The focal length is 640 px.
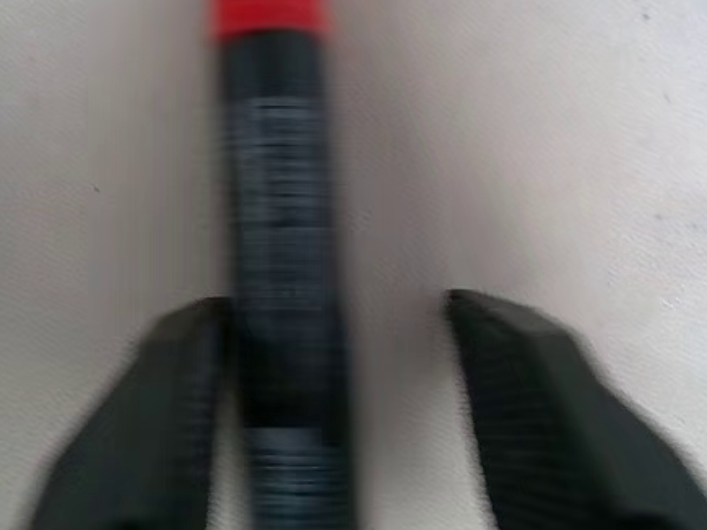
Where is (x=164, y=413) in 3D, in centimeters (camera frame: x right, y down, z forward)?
(-2.0, 1.6, 6.7)

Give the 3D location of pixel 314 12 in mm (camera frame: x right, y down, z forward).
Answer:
(-6, -37, 92)

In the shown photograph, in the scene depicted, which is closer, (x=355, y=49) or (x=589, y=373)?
(x=589, y=373)

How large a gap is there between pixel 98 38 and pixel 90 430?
66 millimetres

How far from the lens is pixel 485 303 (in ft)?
0.31

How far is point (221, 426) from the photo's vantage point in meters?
0.09

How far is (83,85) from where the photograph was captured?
0.10m

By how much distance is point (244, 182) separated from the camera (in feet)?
0.29

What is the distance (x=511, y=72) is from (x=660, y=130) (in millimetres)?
27

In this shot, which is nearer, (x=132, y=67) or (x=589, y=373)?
(x=589, y=373)

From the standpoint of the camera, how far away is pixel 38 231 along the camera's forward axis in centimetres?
9.9

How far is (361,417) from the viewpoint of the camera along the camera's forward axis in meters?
0.10

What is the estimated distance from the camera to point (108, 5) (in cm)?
10.1

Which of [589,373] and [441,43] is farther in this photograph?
[441,43]

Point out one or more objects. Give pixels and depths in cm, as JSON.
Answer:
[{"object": "red marker", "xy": [278, 277], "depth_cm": 8.7}]

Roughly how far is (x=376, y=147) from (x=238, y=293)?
0.113 feet

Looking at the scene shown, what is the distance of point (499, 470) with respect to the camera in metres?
0.08

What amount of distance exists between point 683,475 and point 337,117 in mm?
68
